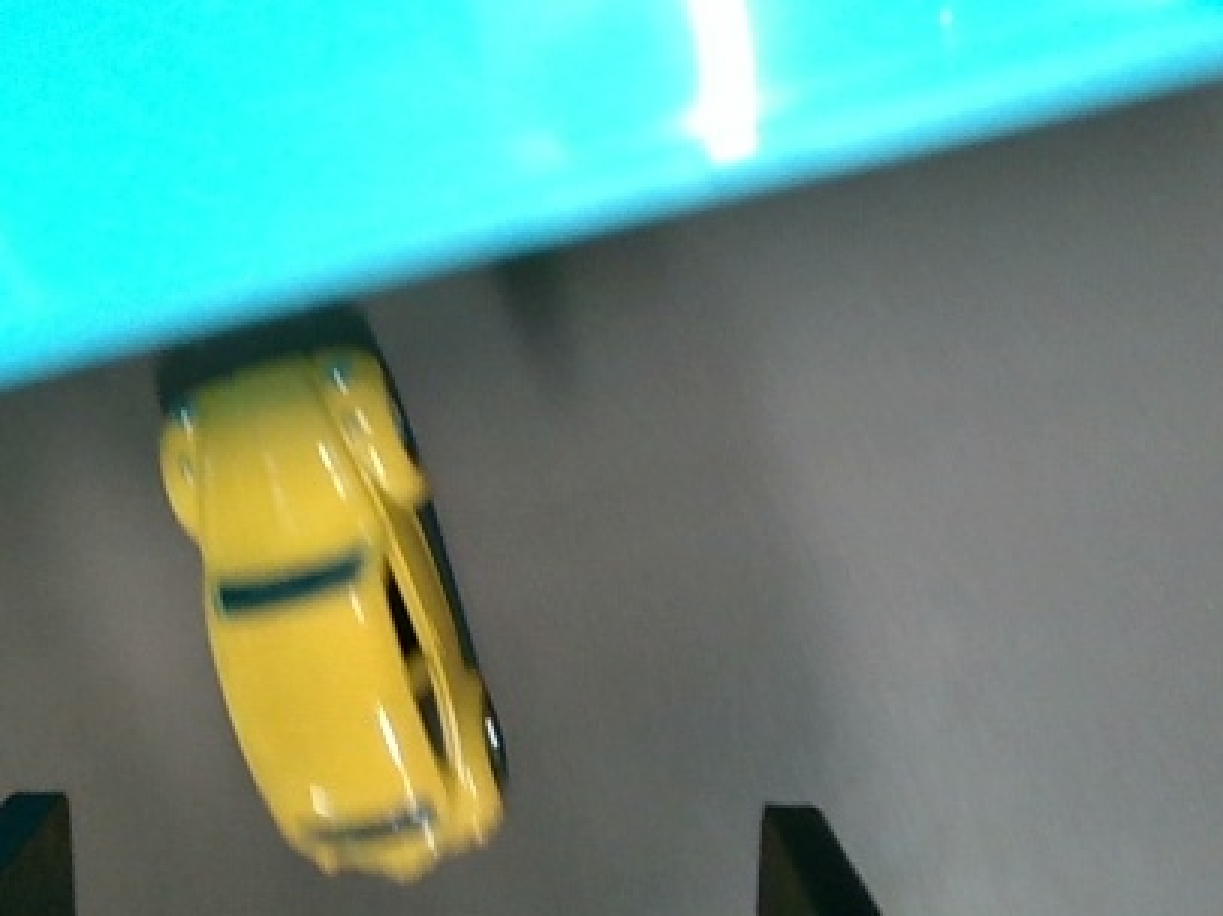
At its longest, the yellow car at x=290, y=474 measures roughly 0.113 m.
